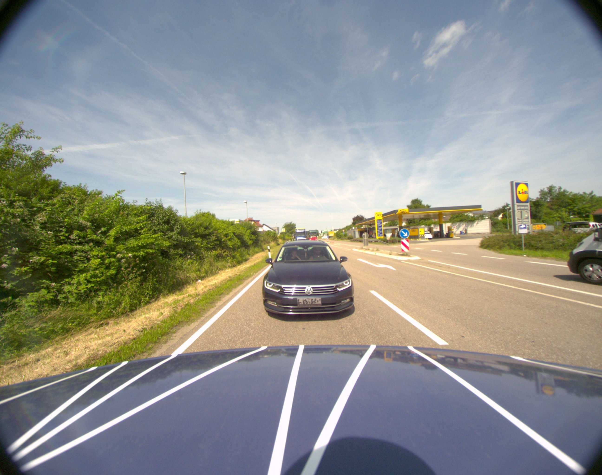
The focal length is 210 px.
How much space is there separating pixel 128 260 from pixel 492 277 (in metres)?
12.4

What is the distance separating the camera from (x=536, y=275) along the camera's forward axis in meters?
7.78

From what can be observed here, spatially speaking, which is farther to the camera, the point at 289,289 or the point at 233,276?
the point at 233,276

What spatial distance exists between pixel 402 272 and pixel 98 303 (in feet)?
34.4

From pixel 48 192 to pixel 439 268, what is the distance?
588 inches

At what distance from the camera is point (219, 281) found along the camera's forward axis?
9048 millimetres

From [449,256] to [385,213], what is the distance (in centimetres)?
3094

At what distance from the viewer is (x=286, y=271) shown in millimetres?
4525

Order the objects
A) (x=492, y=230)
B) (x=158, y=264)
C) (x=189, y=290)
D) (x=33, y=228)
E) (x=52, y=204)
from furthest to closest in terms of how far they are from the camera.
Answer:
(x=492, y=230), (x=189, y=290), (x=158, y=264), (x=33, y=228), (x=52, y=204)

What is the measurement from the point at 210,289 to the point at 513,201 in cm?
2628

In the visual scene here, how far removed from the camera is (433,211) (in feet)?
129

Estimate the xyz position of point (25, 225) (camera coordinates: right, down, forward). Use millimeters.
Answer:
(-7584, -383, 5796)

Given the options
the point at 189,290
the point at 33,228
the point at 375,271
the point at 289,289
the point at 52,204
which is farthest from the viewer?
the point at 375,271

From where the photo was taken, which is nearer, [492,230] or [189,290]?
[189,290]

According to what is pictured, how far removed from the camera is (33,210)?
6016 millimetres

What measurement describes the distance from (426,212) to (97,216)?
145 feet

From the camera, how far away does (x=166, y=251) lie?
10.1 metres

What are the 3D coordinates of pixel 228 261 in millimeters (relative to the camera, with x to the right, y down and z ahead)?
(-5354, 1590, 15405)

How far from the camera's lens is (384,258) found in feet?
46.8

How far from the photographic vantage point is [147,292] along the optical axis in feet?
22.7

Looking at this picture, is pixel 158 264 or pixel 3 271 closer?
pixel 3 271

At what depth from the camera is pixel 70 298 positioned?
16.7ft

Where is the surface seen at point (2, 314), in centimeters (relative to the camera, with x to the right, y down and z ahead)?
(-654, 164, 462)
